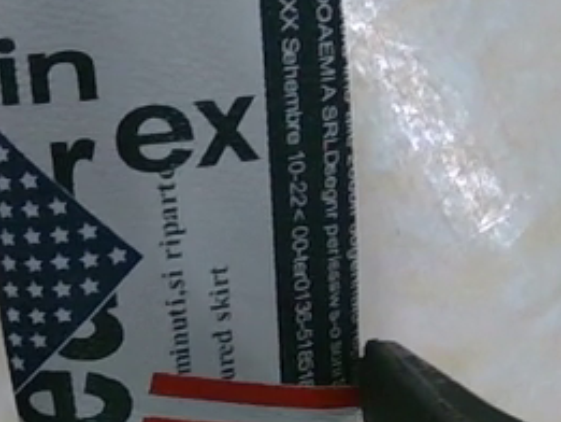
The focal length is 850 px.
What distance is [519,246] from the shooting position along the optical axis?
17.5 cm

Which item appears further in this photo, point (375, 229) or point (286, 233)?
point (375, 229)

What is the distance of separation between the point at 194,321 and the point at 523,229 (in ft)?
0.253

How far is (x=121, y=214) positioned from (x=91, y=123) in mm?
14

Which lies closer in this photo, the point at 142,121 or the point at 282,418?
the point at 142,121

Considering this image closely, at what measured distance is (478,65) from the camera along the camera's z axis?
16.4 cm

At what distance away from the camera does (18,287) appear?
0.412 ft

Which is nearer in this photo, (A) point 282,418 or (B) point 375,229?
(A) point 282,418

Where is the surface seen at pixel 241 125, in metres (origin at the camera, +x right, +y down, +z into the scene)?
(-0.006, -0.012, 0.125)

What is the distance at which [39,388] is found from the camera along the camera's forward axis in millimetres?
130

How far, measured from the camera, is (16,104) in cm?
11.8

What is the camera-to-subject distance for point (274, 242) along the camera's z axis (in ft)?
0.431

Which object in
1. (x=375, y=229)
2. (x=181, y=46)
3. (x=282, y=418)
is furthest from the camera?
(x=375, y=229)

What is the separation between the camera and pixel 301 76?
12.8 centimetres

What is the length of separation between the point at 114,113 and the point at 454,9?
7.3 centimetres

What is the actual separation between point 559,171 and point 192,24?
0.087 metres

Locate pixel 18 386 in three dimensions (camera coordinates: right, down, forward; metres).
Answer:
(-0.043, 0.028, 0.132)

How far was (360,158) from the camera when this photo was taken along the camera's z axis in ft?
0.543

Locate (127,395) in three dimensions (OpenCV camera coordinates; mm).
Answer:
(-24, 29, 131)

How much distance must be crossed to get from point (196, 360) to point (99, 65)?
4.8 cm

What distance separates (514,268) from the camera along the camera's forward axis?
0.177 meters

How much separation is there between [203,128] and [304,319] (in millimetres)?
36

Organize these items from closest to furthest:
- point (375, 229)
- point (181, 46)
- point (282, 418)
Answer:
point (181, 46)
point (282, 418)
point (375, 229)
